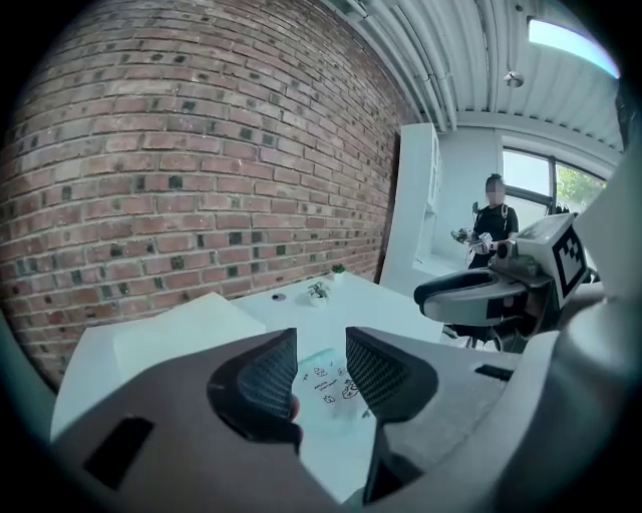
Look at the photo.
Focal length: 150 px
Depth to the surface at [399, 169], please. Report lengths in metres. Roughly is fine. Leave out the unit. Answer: 1.06
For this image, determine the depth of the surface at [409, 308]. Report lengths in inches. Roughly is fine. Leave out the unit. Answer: 22
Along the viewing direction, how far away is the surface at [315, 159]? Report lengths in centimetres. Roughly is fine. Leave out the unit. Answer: 61
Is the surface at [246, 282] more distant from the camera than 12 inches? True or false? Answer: True
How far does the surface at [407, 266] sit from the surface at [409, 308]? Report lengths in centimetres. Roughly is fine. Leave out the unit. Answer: 68
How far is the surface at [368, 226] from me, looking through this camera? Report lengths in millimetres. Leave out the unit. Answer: 1068
